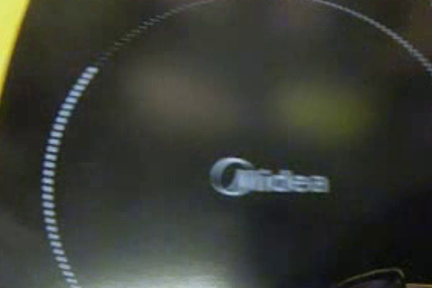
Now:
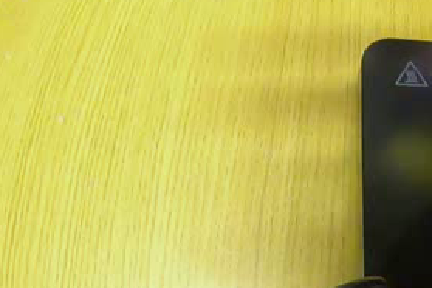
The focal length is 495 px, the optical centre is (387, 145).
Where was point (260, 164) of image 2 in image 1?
out of view
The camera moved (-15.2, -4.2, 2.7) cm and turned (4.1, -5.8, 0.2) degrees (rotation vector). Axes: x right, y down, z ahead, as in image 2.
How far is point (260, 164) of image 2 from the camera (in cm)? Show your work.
Same point in image 1: out of view, so can't triangulate
Estimated depth ≈ 21.7 cm
